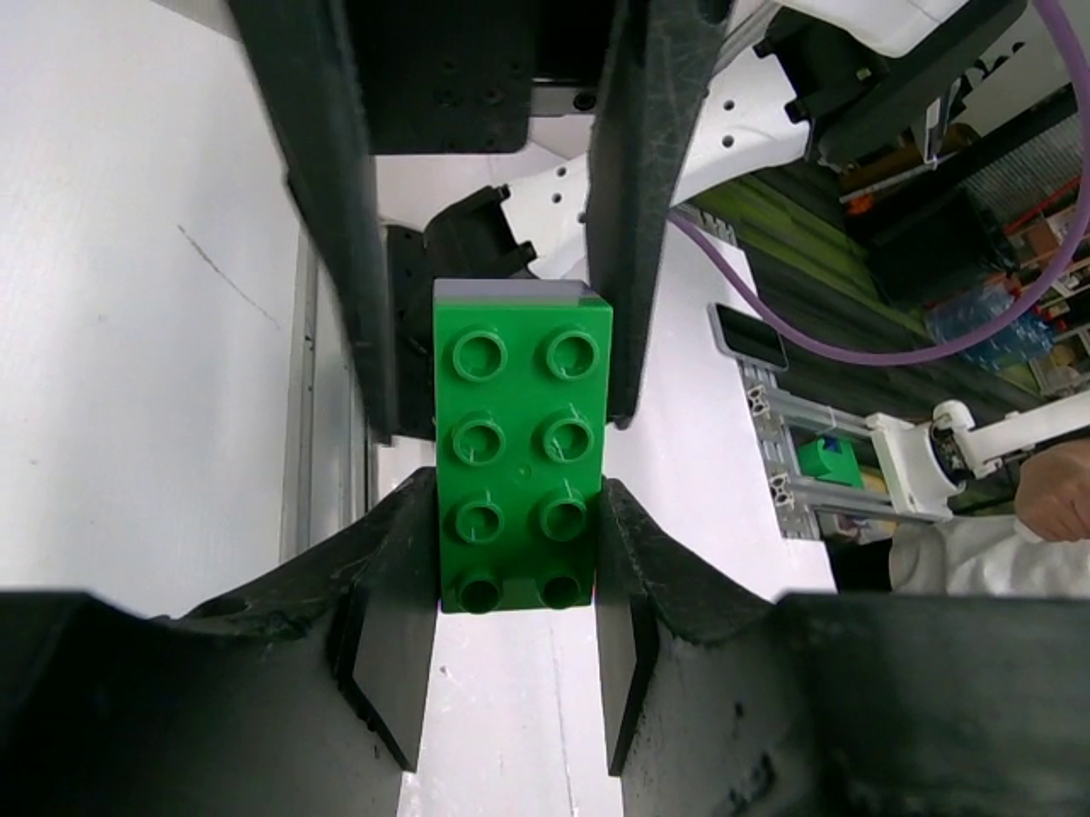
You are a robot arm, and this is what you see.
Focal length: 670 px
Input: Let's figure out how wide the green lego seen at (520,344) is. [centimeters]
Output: 3.2cm
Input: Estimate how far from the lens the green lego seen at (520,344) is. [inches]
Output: 4.8in
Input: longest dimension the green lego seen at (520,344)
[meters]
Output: 0.067m
